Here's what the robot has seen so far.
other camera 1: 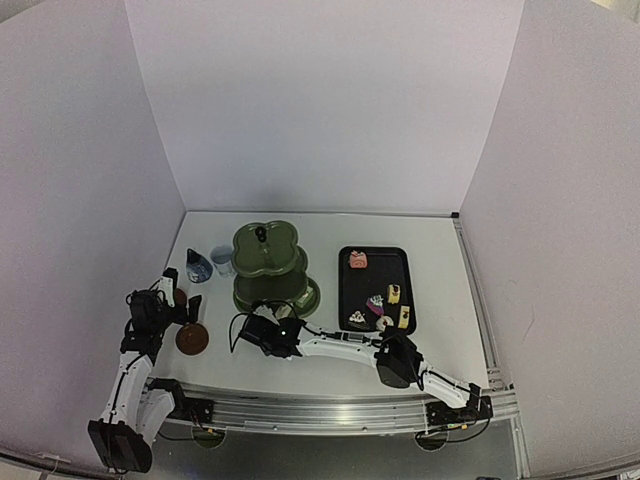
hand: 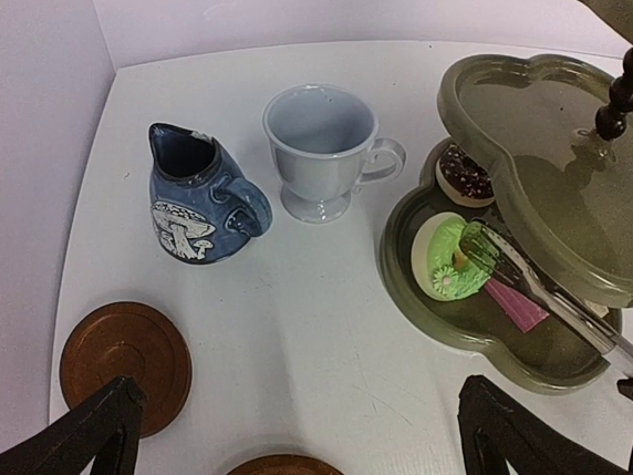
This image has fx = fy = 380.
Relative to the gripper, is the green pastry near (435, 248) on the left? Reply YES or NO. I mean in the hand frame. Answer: NO
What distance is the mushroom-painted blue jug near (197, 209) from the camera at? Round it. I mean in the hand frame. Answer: Maybe 0.27 metres.
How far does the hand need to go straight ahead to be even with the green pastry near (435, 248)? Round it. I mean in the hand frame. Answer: 0.16 metres along the approach axis.
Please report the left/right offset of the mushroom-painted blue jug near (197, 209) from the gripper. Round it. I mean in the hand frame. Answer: Roughly 0.08 metres left for the mushroom-painted blue jug near (197, 209).
